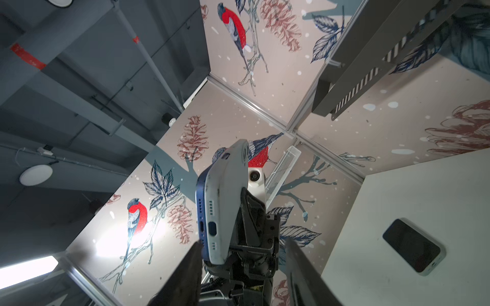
Operator: Does the phone at pixel x=416, y=246 measure less than 1in from side to side? (Y/N)
Robot: N
Operator: How far into the scene is the phone at pixel x=416, y=246, counting from the camera? A rough figure will do.
Robot: 16in
